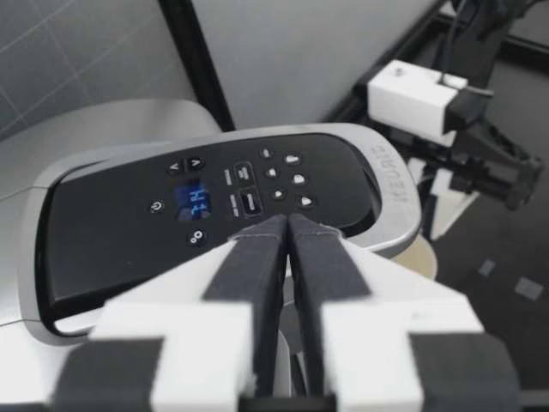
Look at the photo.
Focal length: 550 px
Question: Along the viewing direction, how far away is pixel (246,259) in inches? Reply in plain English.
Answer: Approximately 3.5 inches.

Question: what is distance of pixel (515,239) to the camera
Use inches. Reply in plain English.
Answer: 22.8 inches, roughly.

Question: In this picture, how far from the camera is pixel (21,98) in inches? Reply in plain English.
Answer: It's about 15.4 inches away.

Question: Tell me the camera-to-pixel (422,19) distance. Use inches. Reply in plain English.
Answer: Maybe 29.4 inches.

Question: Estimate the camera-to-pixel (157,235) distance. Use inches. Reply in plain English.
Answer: Around 10.9 inches.

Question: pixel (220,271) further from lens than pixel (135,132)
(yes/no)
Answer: No.

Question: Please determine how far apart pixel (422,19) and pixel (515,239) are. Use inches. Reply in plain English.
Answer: Straight line: 13.4 inches.

